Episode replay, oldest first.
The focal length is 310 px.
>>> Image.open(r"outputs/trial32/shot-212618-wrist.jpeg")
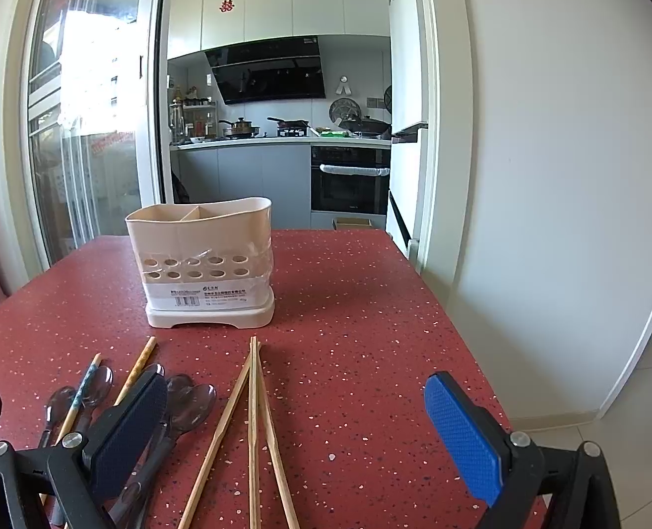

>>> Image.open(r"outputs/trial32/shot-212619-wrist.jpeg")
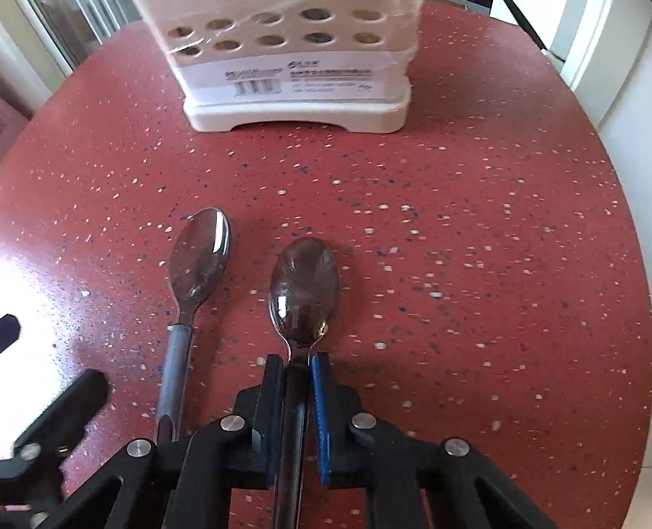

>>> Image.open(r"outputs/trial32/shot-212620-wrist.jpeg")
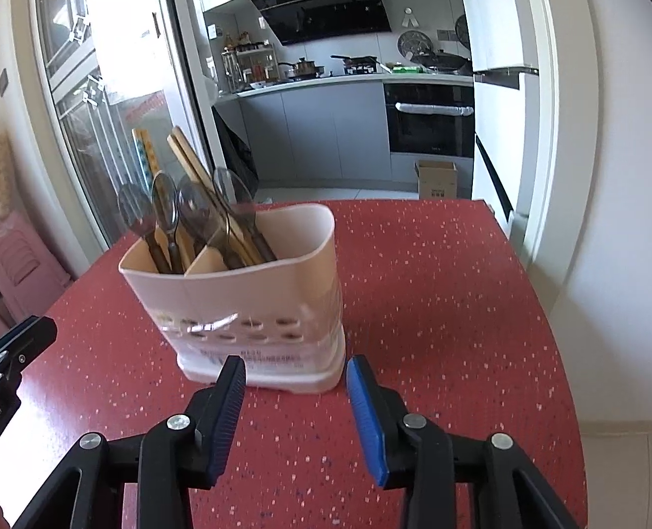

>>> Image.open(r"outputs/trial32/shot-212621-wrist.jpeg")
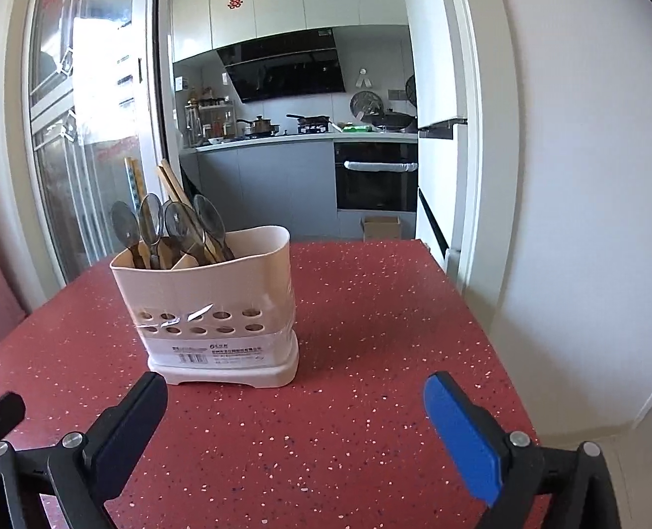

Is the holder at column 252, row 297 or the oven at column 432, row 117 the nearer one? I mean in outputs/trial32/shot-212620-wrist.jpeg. The closer one is the holder.
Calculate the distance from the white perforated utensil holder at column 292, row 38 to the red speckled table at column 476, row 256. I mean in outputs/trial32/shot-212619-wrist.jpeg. I get 148 mm.
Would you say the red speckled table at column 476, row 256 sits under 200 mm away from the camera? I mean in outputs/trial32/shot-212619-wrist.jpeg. Yes.
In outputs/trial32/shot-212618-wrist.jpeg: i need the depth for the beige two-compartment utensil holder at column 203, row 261 291 mm, roughly.
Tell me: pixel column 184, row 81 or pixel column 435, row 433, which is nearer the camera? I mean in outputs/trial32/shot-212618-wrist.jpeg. That's pixel column 435, row 433.
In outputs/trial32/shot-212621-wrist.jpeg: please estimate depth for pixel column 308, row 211 About 2084 mm from the camera.
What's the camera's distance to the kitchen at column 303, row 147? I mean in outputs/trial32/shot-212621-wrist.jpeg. 1905 mm from the camera.
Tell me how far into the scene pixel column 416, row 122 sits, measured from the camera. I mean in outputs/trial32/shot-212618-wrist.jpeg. Pixel column 416, row 122 sits about 674 mm away.
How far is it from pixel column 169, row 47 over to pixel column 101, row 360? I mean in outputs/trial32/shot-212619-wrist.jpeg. My estimate is 185 mm.
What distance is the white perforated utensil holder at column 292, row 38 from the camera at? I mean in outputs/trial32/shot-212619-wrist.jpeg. Roughly 127 mm.
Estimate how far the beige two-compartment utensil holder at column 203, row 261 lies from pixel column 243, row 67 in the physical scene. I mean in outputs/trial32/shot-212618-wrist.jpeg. I'd say 2493 mm.
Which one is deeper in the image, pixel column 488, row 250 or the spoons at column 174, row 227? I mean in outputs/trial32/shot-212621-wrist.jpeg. Pixel column 488, row 250 is the farther one.
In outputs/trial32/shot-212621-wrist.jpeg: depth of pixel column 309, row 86 It's about 2126 mm away.
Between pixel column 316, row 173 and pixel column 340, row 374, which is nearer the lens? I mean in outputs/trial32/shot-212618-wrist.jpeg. Pixel column 340, row 374 is in front.
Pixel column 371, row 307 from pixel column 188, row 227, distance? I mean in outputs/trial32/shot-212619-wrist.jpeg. About 101 mm apart.
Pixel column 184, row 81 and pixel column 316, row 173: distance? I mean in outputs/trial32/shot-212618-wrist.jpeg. roughly 1636 mm
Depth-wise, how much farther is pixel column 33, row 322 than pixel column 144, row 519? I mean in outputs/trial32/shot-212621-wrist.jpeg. 227 mm, approximately.
